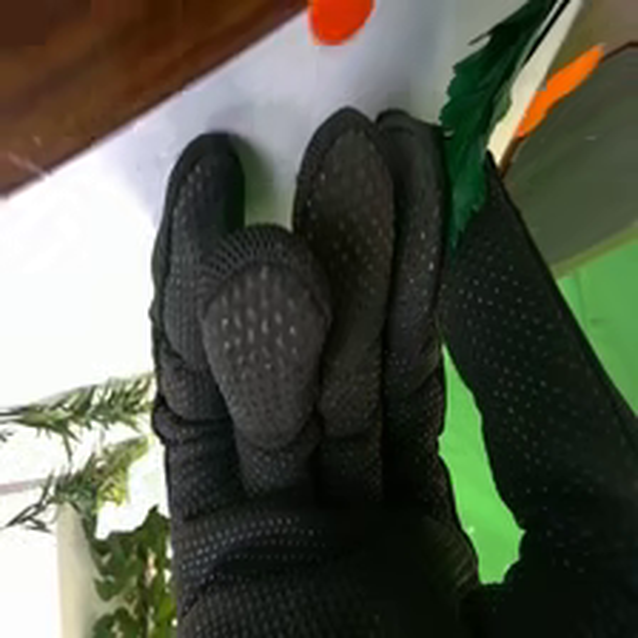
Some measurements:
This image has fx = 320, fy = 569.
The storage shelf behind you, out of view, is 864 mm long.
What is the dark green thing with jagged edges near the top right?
It is a leaf with jagged edges.

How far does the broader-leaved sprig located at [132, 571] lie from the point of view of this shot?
~257 cm.

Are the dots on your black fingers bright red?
No, the dots on the black fingers are pale, not bright red.

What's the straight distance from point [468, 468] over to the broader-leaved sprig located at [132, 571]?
~262 cm.

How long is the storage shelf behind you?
The storage shelf is 864 mm long.

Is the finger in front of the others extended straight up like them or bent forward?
It is bent forward, with its tip facing the camera.

